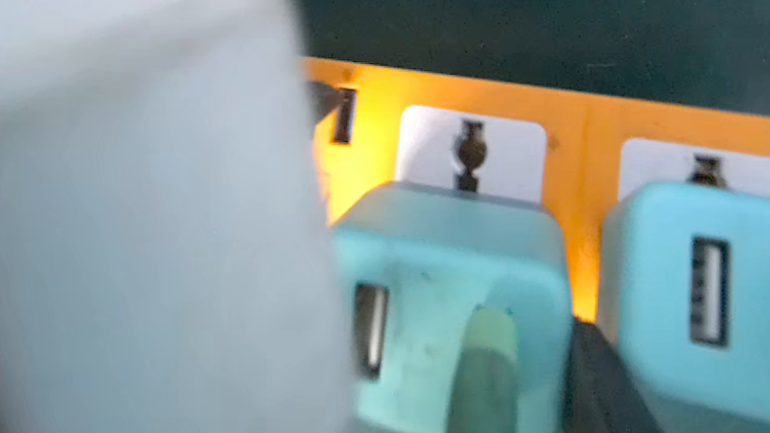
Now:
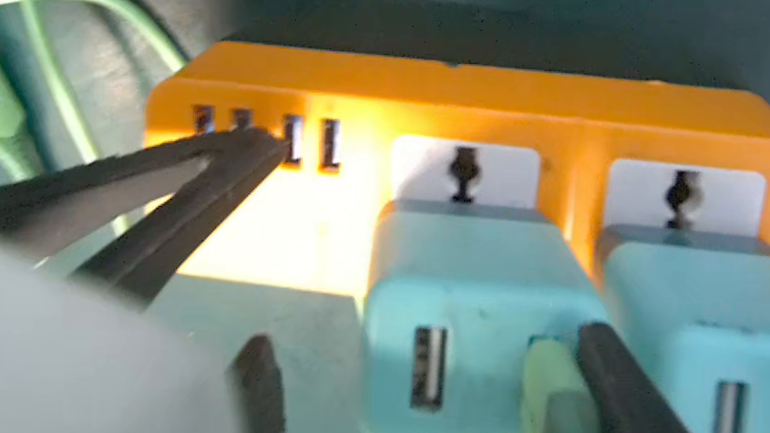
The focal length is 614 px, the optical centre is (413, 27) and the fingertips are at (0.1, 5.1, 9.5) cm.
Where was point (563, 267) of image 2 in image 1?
[544, 245]
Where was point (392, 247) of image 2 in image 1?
[361, 208]
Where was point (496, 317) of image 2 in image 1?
[439, 281]
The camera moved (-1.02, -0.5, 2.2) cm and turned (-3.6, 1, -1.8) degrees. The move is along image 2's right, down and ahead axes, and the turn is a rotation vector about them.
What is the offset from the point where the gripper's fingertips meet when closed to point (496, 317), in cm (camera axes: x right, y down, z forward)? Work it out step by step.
Match in image 1: (439, 281)
Lens distortion: small
With the camera's turn undone = (439, 281) rotated by (3.6, -1, 1.8) degrees = (421, 237)
Parallax in y = 237 - 317 = -80 px
Pixels from centre = 237 - 27 = 210 px
Depth = (focal length * move down - pixels from centre * move ahead) / parallax = (614 * (-0.5) - 210 * 2.2) / (-80) = (-307 - 462) / (-80) = -769 / (-80) = 9.6 cm
Right of the camera ≈ 1.3 cm
Down from the camera ≈ 4.2 cm
Offset = (right, down, depth) - fingertips = (1.3, 4.2, 9.6) - (0.1, 5.1, 9.5) = (1.2, -0.9, 0.1) cm
Between the fingers? yes
